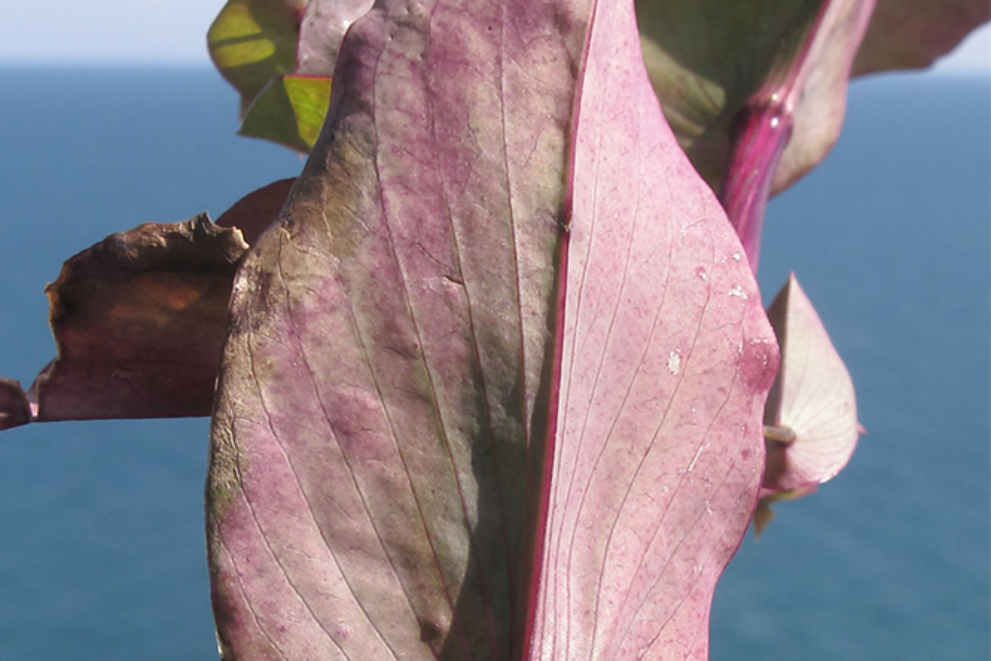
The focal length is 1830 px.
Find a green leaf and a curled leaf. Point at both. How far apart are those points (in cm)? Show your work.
Green leaf: pixel (267, 20), depth ~ 12.5 cm
Curled leaf: pixel (807, 401), depth ~ 13.2 cm
Gap in the image plane ~ 4.6 cm
Depth gap = 13.2 - 12.5 = 0.7 cm
Distance = sqrt(gap in the image plane**2 + depth gap**2) = sqrt(4.6**2 + 0.7**2) = 4.7 cm
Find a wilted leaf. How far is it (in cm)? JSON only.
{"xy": [485, 417], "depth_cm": 8.9}
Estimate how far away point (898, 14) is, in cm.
15.1
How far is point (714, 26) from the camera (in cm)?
12.6
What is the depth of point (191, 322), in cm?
9.7
